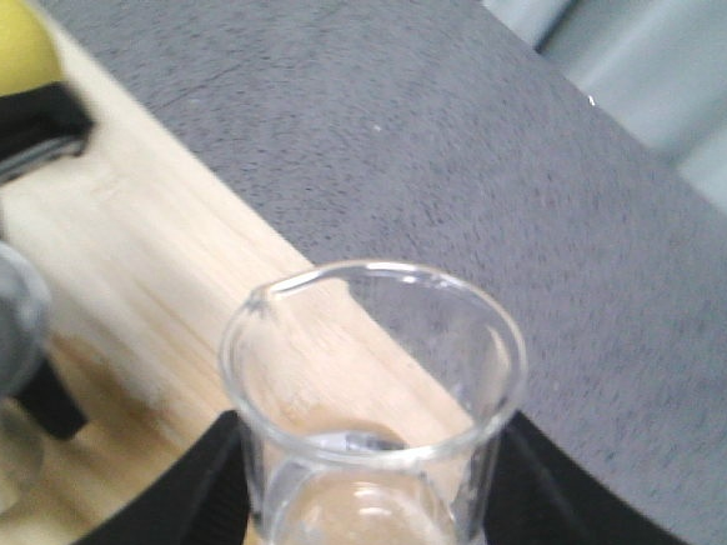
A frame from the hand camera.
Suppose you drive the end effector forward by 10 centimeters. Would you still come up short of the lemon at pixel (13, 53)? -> Yes
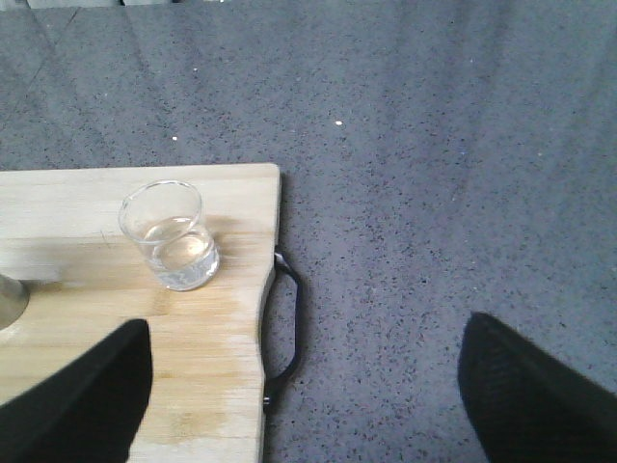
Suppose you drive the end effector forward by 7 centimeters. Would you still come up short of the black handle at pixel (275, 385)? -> Yes
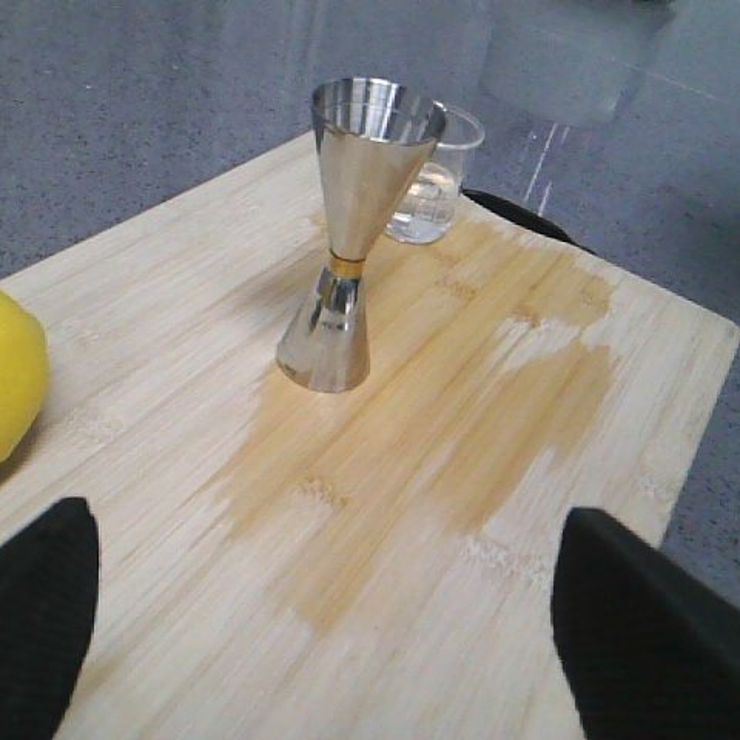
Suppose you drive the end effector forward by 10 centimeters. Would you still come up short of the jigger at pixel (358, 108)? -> Yes
